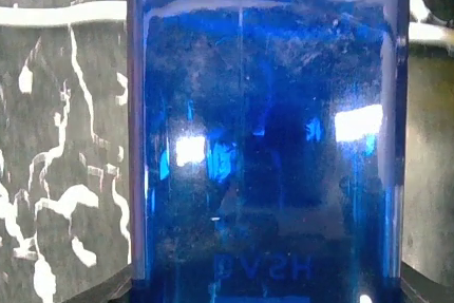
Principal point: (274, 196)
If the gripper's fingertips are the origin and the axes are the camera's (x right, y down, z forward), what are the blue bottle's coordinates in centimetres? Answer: (0.1, -5.6, -5.3)
